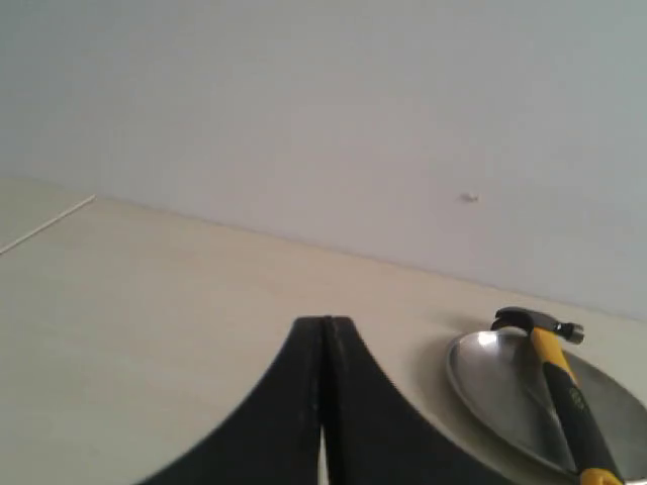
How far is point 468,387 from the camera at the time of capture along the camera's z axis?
1.552 ft

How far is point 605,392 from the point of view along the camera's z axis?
50.7 centimetres

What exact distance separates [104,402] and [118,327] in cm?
9.6

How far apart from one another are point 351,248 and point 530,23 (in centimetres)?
35.7

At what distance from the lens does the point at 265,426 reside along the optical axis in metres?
0.07

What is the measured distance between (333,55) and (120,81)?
278 mm

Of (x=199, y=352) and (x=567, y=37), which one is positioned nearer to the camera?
(x=199, y=352)

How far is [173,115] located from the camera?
661 mm

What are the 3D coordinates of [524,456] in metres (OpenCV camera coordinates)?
(0.165, 0.193, 0.410)

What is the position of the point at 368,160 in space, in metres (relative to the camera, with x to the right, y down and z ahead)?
(0.062, -0.079, 0.657)

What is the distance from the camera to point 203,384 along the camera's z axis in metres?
0.41

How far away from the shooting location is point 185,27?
2.014ft

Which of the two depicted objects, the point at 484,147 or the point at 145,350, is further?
the point at 484,147

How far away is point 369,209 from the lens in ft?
2.25

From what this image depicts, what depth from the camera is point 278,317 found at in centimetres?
52.7

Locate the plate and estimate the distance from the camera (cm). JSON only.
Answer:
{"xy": [495, 389], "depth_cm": 48.5}

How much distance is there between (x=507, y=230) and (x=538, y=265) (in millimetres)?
70

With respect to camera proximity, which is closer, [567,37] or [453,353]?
[453,353]
